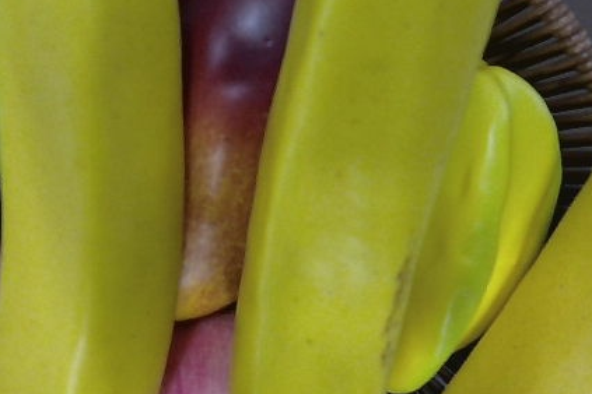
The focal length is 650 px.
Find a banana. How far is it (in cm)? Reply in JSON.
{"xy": [87, 16], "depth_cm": 12.5}
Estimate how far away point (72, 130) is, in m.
0.131
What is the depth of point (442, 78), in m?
0.109
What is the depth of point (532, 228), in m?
0.176
